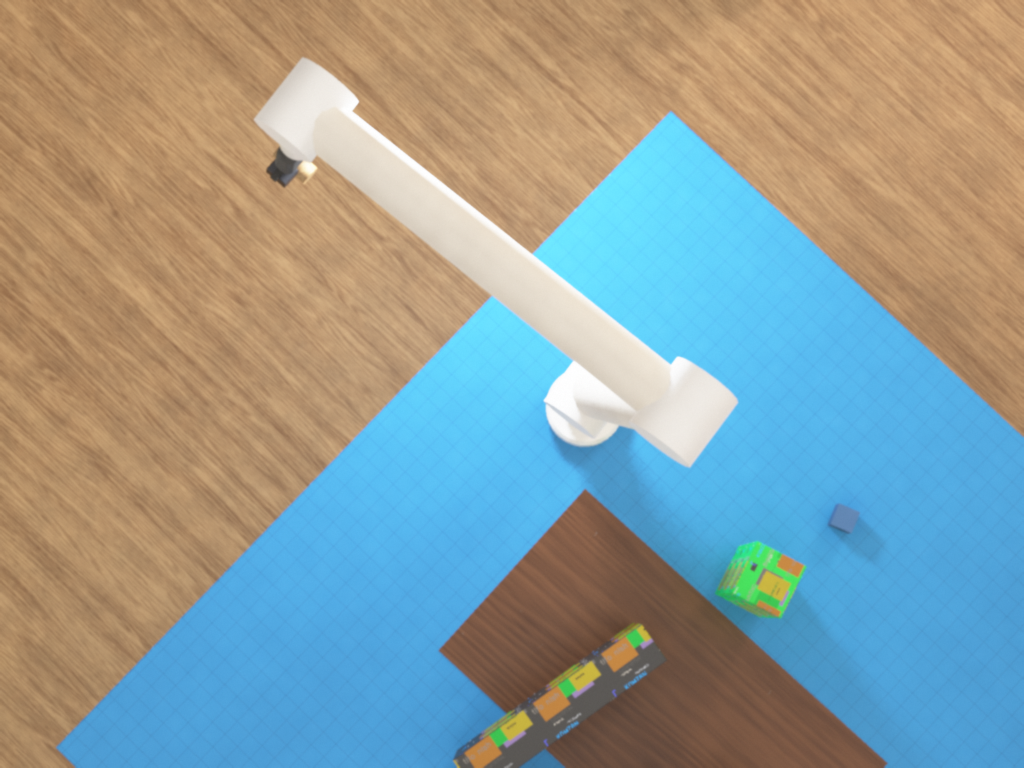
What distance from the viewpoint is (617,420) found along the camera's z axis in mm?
2240

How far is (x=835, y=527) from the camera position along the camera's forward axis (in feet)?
8.584

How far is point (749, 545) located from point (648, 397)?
0.515m

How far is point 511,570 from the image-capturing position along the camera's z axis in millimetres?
2624

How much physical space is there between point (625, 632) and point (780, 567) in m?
0.225

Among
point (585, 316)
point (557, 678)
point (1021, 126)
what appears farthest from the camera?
point (1021, 126)

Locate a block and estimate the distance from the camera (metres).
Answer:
(843, 518), 2.602 metres

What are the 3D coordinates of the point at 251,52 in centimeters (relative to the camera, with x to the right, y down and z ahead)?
(-46.6, -59.3, 351.1)

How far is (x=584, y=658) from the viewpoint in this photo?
2591 millimetres

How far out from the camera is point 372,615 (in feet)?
8.589

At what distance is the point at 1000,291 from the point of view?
11.355 feet

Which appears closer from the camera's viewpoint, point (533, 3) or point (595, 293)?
point (595, 293)

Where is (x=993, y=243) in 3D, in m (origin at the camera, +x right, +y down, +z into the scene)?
(0.851, -0.248, 3.471)

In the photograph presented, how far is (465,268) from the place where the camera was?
82.52 inches

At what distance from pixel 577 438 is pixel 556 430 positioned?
0.030m

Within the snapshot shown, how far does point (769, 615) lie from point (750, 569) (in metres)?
0.089

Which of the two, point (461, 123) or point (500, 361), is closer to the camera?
point (500, 361)

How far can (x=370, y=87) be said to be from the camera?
3504mm
